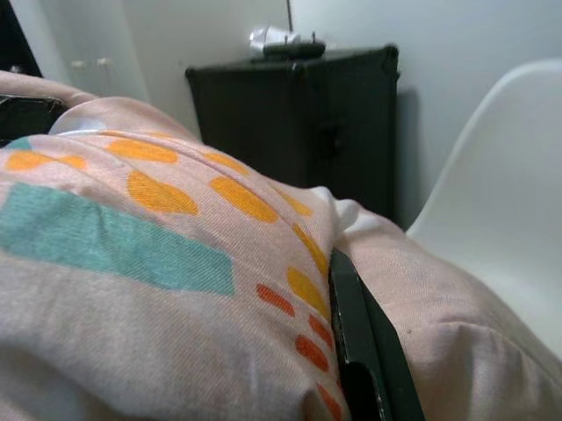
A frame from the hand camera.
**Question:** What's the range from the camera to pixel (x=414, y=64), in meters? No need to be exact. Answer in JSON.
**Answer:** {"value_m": 0.84}

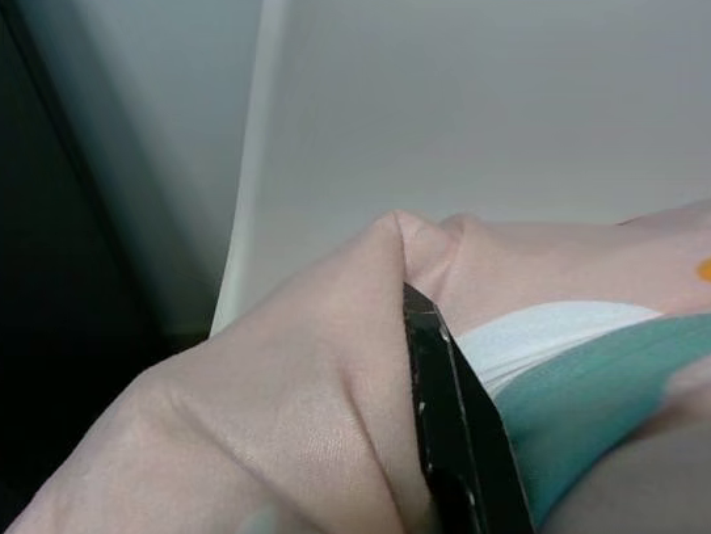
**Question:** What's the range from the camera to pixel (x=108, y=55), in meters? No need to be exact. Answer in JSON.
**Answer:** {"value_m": 0.54}

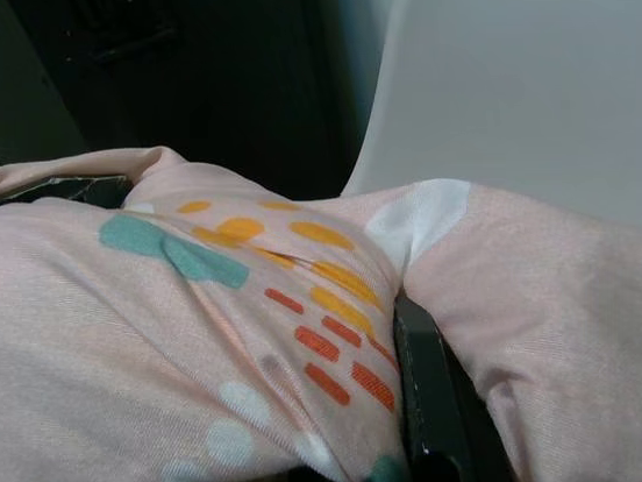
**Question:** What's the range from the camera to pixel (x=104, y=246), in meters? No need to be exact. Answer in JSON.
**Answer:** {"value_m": 0.08}

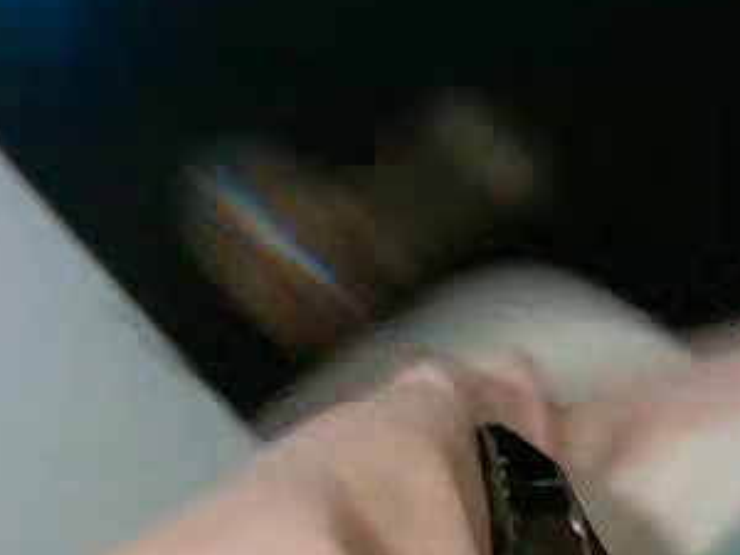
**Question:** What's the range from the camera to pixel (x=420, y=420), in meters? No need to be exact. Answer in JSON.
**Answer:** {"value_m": 0.10}

